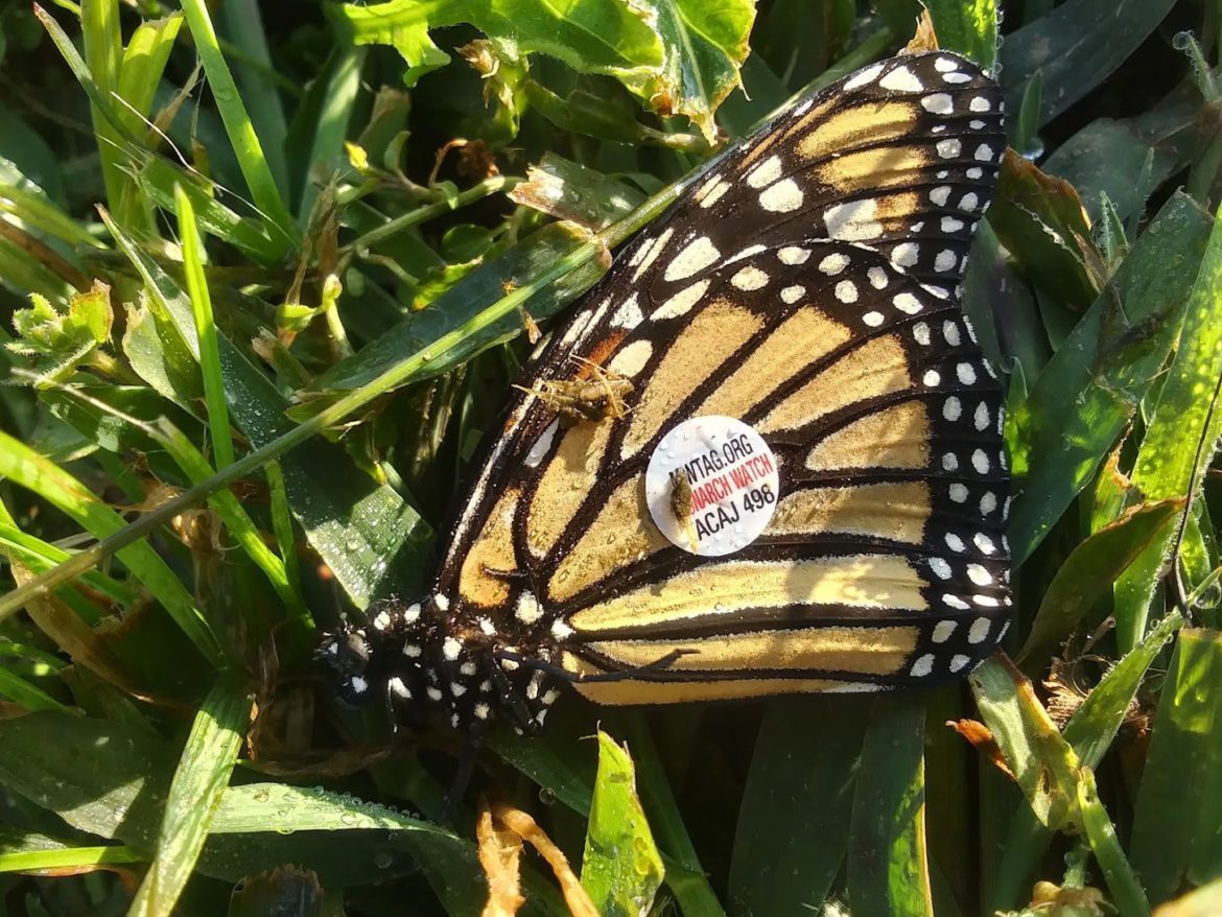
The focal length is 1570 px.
(1) What's the depth to the monarch butterfly at (741, 443) (inches)? A rough figure will do.
Solution: 4 inches.
(2) Guess how far the white circular tag at (711, 486) is from the lens. Use inches. A rough figure will do.
Solution: 4 inches.
(3) depth of point (886, 294)
Use inches. A rough figure will do.
Solution: 4 inches.
